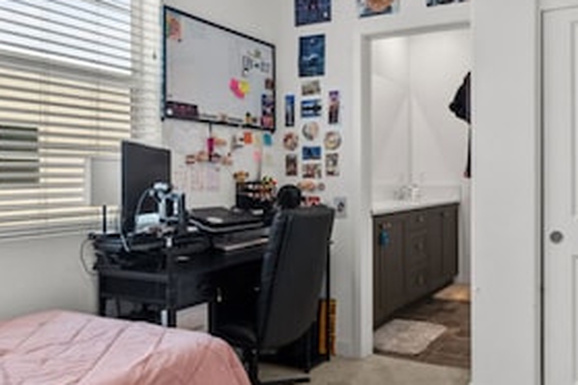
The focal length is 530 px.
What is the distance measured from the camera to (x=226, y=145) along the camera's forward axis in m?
3.39

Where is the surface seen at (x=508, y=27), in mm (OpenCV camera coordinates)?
(1068, -800, 2387)

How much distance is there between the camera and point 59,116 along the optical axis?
263 centimetres

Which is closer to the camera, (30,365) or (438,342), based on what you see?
(30,365)

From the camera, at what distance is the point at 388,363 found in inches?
127

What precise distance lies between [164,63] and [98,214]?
0.86m

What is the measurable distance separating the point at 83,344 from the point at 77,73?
4.44 feet

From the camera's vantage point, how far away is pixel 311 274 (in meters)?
2.77

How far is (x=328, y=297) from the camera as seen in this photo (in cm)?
345

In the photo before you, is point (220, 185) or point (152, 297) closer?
point (152, 297)

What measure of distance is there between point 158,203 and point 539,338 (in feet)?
6.36

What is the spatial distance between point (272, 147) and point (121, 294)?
145cm

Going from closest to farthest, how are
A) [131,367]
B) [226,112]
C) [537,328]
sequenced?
[131,367] → [537,328] → [226,112]

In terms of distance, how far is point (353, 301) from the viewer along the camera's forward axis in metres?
3.41

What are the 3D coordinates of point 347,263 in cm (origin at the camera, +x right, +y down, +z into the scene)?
(41, 46, 345)

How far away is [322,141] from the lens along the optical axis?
11.6ft

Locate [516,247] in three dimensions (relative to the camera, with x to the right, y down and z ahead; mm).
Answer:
(1106, 268, 2388)

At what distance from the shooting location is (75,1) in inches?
106

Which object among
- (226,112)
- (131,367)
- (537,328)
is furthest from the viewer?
(226,112)

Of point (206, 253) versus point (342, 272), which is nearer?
point (206, 253)

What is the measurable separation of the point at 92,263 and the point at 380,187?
279 centimetres

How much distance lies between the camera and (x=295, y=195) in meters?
3.43

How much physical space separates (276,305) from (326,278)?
898 millimetres
